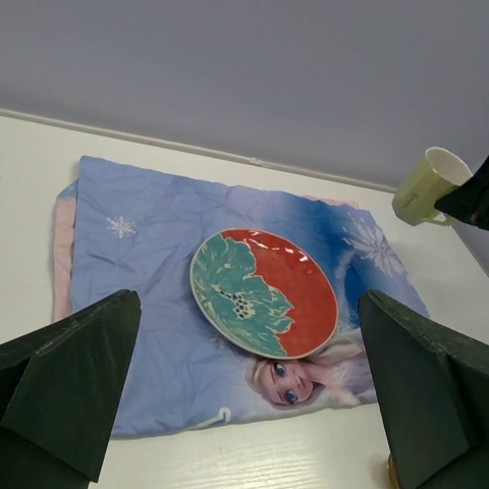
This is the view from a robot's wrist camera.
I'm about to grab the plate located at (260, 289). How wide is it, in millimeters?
213 mm
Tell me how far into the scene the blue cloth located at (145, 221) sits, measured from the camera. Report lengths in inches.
21.9 in
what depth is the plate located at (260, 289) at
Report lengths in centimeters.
55.4 cm
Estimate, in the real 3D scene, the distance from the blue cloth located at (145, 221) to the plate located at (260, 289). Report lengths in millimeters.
187 mm
